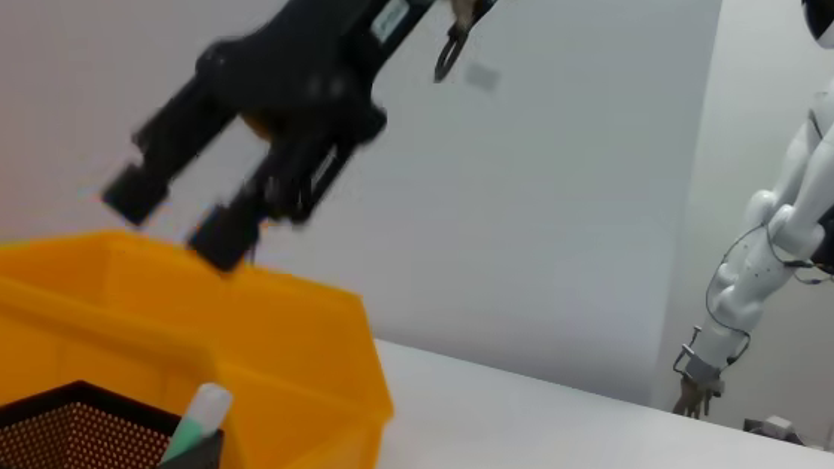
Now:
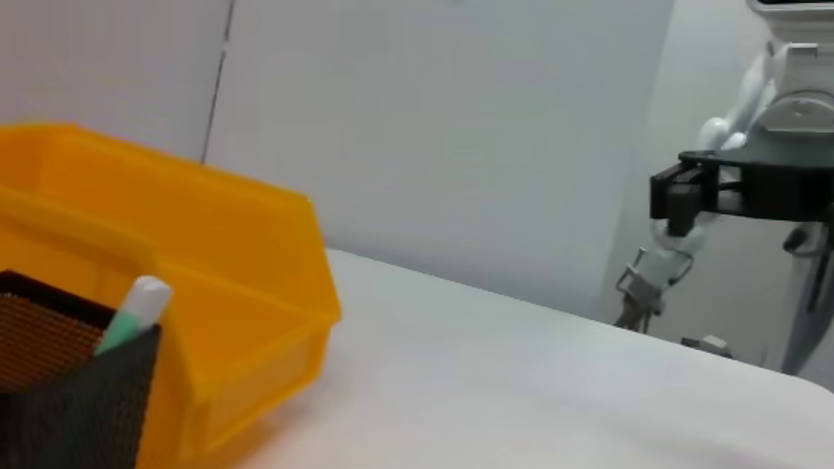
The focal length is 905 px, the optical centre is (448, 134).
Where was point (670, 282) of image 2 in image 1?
[729, 361]
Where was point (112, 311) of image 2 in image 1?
[177, 418]
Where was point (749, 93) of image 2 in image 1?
[795, 163]
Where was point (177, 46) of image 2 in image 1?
[228, 150]
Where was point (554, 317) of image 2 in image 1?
[607, 405]
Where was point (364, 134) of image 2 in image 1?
[408, 226]
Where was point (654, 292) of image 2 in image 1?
[712, 372]
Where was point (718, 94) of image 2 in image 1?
[760, 171]
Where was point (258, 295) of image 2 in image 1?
[312, 394]
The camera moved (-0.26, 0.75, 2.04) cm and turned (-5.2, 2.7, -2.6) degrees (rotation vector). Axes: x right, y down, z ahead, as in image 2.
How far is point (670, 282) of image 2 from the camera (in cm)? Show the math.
In image 1: (729, 361)
Lens distortion: small
Corrected for the turn = (729, 361) rotated by (5.2, -2.7, 2.6) degrees = (670, 284)
Disparity in y = 284 - 282 = 2 px, too small to triangulate
Depth ≈ 198.2 cm
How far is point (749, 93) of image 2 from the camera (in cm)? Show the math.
In image 1: (795, 163)
Lens distortion: small
Corrected for the turn = (795, 163) rotated by (5.2, -2.7, 2.6) degrees = (747, 96)
Disparity in y = 96 - 93 = 3 px, too small to triangulate
Depth ≈ 203.5 cm
